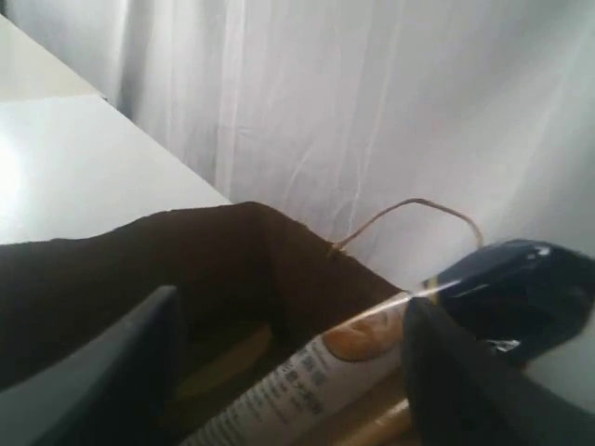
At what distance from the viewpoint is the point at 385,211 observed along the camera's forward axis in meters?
0.645

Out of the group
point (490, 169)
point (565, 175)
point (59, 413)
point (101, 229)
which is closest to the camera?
point (59, 413)

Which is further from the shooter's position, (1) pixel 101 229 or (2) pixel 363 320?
(1) pixel 101 229

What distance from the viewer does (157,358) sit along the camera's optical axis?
98mm

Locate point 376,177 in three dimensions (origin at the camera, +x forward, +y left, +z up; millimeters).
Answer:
(640, -131, 42)

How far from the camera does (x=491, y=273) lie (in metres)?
0.170

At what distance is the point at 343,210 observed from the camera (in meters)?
0.712

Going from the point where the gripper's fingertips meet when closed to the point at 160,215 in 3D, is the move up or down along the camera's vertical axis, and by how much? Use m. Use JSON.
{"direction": "up", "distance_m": 0.027}

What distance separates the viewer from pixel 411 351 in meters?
0.110

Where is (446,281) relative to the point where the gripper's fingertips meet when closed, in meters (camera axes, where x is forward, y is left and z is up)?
(0.059, -0.065, 0.002)

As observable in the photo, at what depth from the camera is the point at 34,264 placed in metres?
0.222

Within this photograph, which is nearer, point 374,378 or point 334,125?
point 374,378

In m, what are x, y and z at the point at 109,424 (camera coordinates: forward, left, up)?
(0.075, 0.028, -0.035)

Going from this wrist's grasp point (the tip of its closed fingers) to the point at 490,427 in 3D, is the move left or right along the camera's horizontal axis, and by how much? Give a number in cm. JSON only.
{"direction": "right", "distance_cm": 3.3}

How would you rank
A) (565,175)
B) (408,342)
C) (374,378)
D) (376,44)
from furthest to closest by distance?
(376,44) > (565,175) > (374,378) > (408,342)

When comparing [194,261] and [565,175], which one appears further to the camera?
[565,175]

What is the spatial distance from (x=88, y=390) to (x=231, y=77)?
2.762 feet

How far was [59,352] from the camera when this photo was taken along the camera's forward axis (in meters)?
0.239

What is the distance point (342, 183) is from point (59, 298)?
1.689 ft

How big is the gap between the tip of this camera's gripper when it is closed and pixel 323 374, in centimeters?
9.2

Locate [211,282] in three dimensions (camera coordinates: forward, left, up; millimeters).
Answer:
(292, 46, -49)

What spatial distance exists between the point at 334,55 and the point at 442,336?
603 millimetres

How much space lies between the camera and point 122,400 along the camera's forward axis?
0.081 meters

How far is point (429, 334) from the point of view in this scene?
98 mm

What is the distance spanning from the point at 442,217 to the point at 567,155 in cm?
17.1

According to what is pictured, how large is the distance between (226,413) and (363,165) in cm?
48.5
